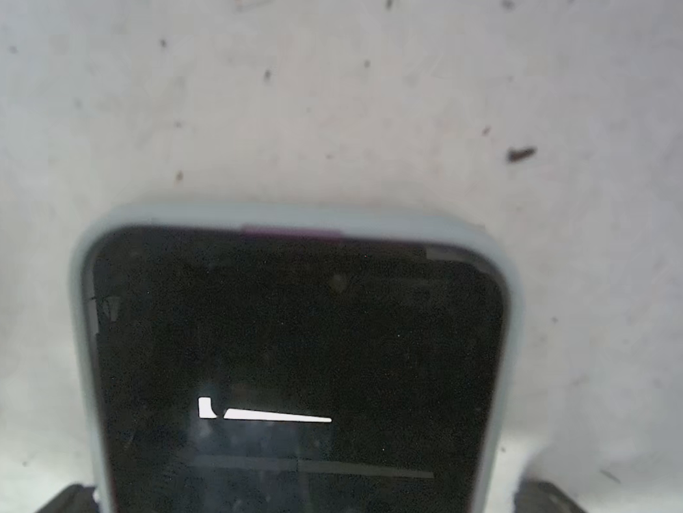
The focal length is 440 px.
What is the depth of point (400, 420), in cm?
8.3
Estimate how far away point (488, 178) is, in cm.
7.1
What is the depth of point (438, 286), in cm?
7.4
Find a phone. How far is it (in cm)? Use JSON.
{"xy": [294, 356], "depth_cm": 8.0}
